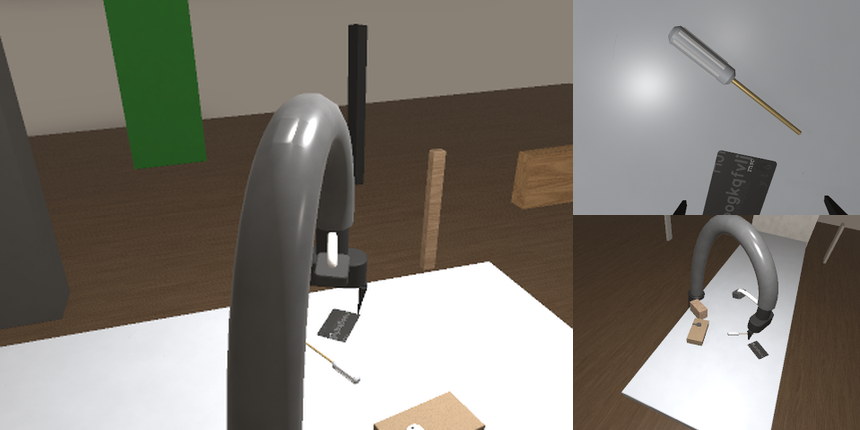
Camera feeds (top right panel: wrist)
The remaining forward travel before the fingers are even with the card is 5.7 centimetres.
Along the tool axis, the screwdriver sits beyond the tool tip by 4.6 centimetres.
In the gripper's frame, the screwdriver sits relative to its pointing line, up or down, at 8.0 centimetres up.
With respect to the fingers, the screwdriver is located on the left.
In the left-right direction, the card is displaced from the claw by 1.2 centimetres to the left.
